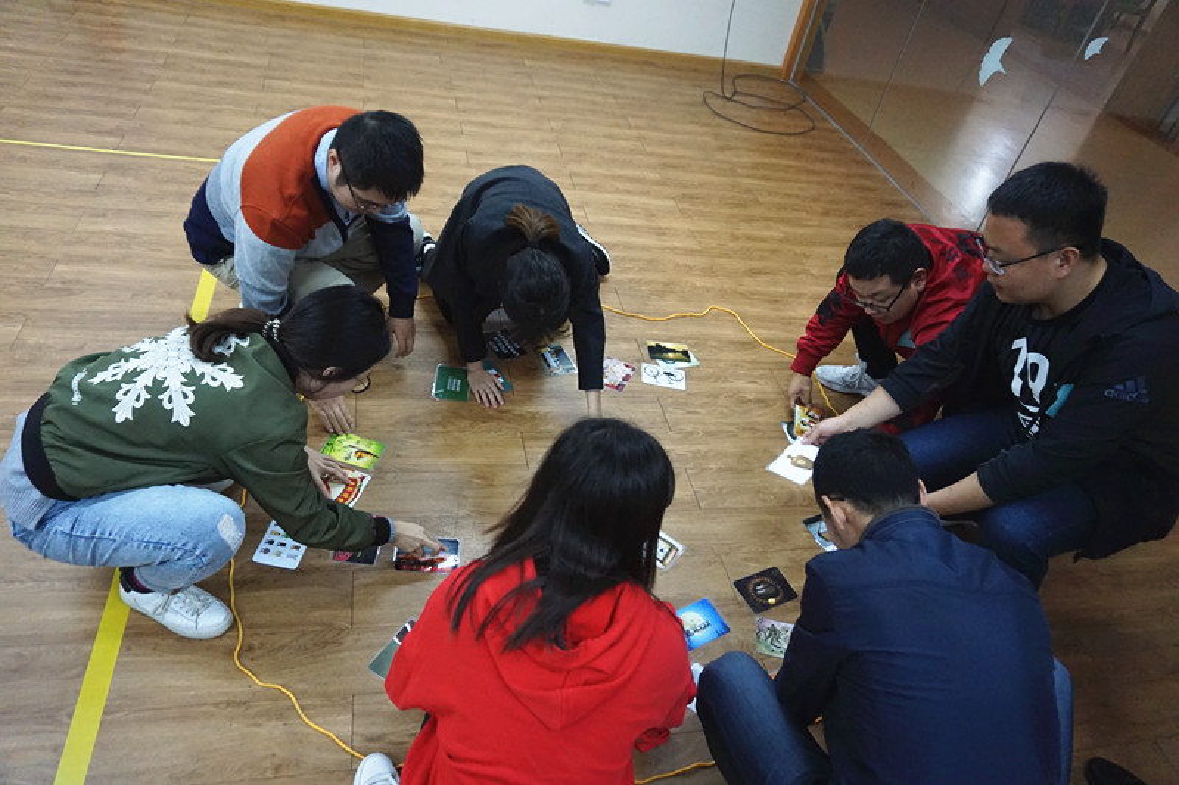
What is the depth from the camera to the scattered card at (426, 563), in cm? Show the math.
Opposite edges: (393, 555), (459, 555)
Physical span across the view ≈ 16.1 cm
Apparent span = 459 − 393 = 66 px
Focal length ≈ 790 px
Depth = focal length × physical span / apparent span = 790 × 16.1 / 66 = 192.7 cm
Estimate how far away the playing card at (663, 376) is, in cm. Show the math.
Opposite edges: (640, 372), (686, 381)
Physical span across the view ≈ 15.7 cm
Apparent span = √((686 − 640)² + (381 − 372)²) = 47 px
Depth = focal length × physical span / apparent span = 790 × 15.7 / 47 = 263.9 cm
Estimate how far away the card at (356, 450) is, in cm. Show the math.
Opposite edges: (325, 443), (379, 458)
Physical span across the view ≈ 15.2 cm
Apparent span = √((379 − 325)² + (458 − 443)²) = 56 px
Depth = focal length × physical span / apparent span = 790 × 15.2 / 56 = 214.4 cm
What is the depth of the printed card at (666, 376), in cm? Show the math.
Opposite edges: (640, 372), (686, 381)
Physical span across the view ≈ 15.8 cm
Apparent span = √((686 − 640)² + (381 − 372)²) = 47 px
Depth = focal length × physical span / apparent span = 790 × 15.8 / 47 = 265.6 cm
